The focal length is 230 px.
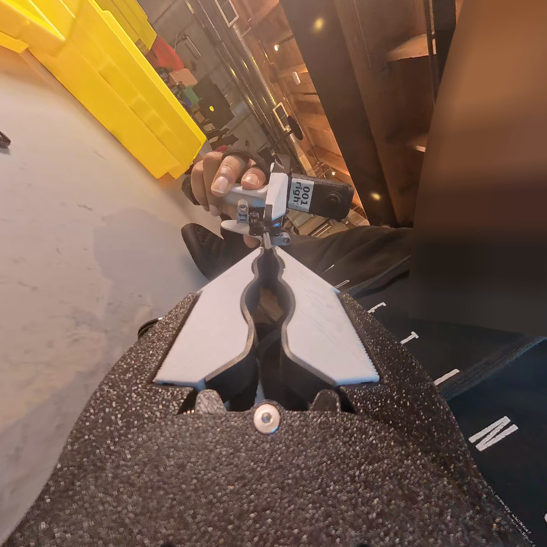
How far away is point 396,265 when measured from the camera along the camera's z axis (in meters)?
0.305

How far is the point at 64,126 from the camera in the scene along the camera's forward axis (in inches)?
10.06

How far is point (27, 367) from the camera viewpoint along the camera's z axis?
0.346ft

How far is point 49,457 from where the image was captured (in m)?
0.094

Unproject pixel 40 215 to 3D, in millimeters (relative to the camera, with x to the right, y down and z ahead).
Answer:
(-163, -40, 160)

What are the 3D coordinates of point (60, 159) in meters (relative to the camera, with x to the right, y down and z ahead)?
(-0.199, -0.107, 0.215)

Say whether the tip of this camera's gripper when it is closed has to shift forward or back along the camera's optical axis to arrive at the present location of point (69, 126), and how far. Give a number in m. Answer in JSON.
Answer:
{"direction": "forward", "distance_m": 0.111}

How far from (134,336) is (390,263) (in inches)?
12.15

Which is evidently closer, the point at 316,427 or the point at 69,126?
the point at 316,427

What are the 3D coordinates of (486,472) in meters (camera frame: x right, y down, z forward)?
(0.151, 0.141, 0.163)

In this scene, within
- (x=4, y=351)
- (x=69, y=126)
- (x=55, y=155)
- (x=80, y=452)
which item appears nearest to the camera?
(x=80, y=452)

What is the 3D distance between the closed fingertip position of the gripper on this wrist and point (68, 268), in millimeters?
137

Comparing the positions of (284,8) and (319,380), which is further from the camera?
(284,8)

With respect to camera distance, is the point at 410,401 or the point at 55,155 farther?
the point at 55,155

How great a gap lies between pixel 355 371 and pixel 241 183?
0.190 meters

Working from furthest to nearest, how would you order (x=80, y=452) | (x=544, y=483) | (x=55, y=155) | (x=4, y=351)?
(x=55, y=155)
(x=544, y=483)
(x=4, y=351)
(x=80, y=452)

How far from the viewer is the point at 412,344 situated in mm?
227

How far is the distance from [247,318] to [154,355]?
0.104ft

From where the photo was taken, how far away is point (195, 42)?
3953 millimetres

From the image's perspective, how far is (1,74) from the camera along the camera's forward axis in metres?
0.219

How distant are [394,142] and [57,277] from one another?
471.9 centimetres

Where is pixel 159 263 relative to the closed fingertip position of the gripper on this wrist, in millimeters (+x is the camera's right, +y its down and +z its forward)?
(-122, 4, 93)

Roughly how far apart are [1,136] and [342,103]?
14.991 feet

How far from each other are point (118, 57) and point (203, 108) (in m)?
4.899

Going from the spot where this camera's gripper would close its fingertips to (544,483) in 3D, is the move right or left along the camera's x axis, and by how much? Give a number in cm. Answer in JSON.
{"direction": "right", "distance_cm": 17.8}

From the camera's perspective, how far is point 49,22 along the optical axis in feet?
0.866

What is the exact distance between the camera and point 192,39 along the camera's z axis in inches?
153.87
